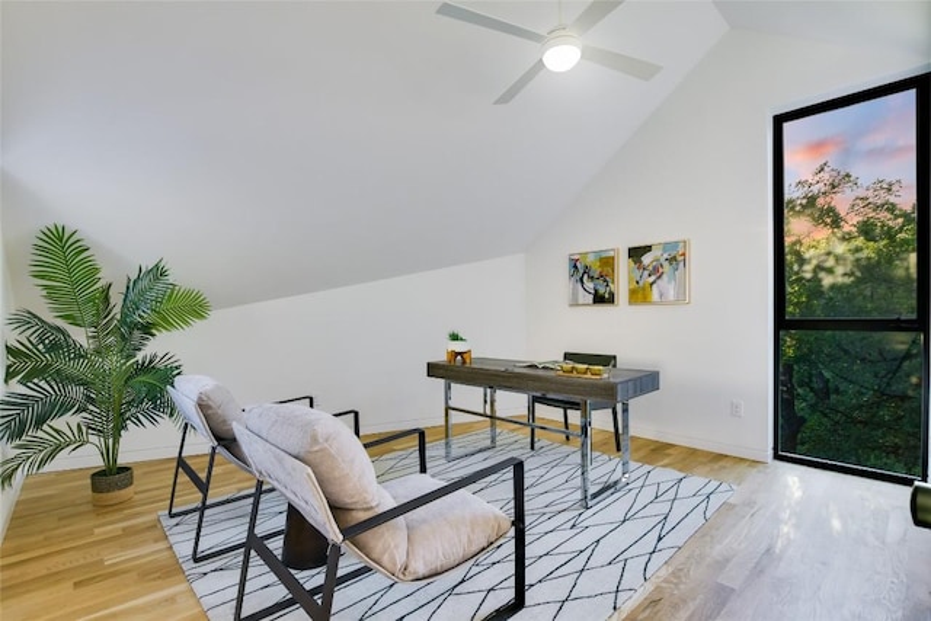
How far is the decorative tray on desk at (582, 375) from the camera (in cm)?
270.1
